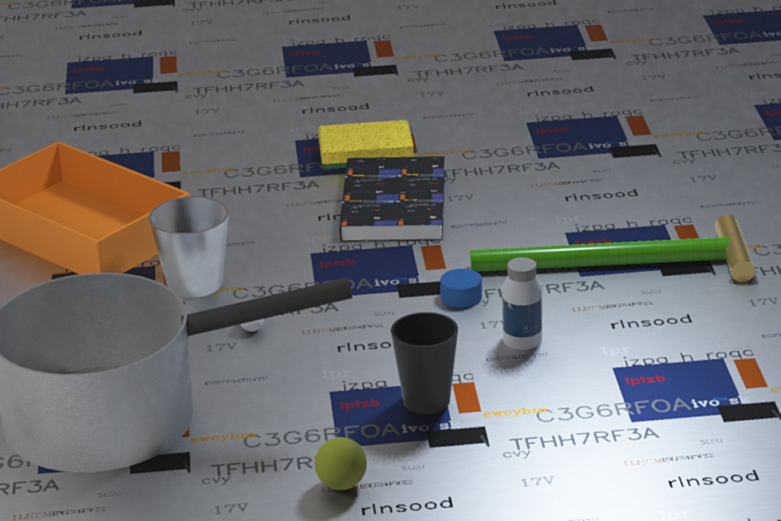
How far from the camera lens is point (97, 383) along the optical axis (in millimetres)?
2120

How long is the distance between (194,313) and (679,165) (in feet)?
2.500

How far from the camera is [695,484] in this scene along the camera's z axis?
6.938 feet

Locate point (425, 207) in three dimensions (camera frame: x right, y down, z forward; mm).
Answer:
(42, -62, 2583)

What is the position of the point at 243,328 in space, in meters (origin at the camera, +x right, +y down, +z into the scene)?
(-0.160, 0.074, 2.388)

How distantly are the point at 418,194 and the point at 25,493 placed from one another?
26.93 inches

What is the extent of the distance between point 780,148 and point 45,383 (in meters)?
1.052

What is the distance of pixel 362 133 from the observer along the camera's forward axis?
2752 mm

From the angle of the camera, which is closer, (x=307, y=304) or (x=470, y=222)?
(x=307, y=304)

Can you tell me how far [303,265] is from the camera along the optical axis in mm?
2517

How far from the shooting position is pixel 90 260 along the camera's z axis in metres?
2.493

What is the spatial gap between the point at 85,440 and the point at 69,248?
16.23 inches

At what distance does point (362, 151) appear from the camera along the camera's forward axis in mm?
2719

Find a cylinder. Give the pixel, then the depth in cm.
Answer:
[460,287], 241.2 cm

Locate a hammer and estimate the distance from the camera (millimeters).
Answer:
[631, 252], 2475 millimeters

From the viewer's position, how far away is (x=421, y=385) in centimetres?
221.8

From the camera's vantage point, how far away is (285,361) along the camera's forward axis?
233.9 centimetres

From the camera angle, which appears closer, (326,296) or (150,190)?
(326,296)

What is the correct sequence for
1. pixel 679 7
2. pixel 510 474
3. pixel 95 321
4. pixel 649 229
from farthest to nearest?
1. pixel 679 7
2. pixel 649 229
3. pixel 95 321
4. pixel 510 474
